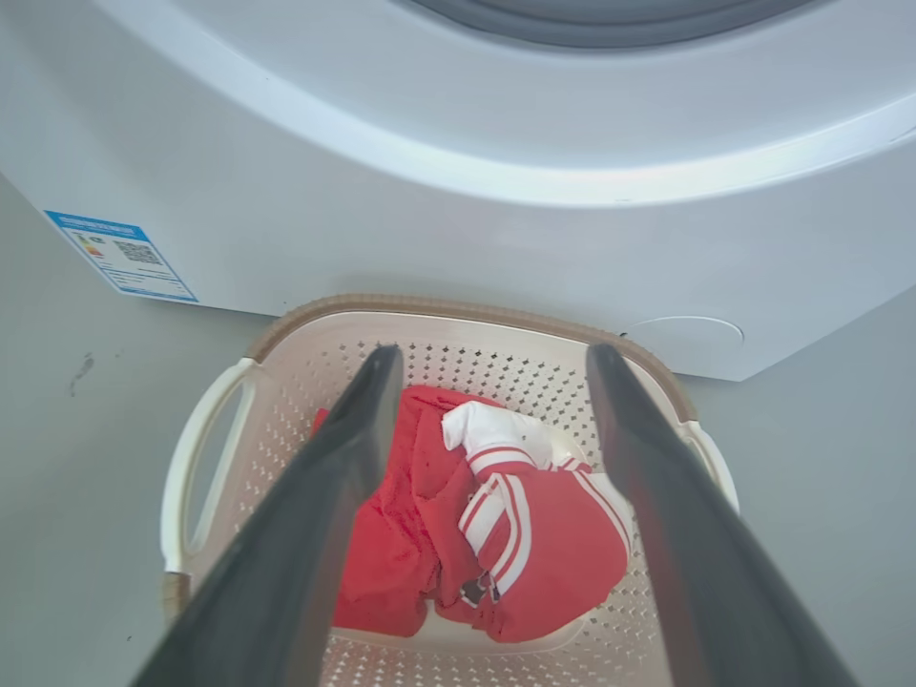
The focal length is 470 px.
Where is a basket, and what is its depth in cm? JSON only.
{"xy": [494, 354], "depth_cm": 36.6}
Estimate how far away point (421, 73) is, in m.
0.231
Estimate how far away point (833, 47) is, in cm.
20.3
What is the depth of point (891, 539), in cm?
46.5
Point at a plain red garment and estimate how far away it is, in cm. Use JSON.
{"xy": [410, 561], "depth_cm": 30.2}
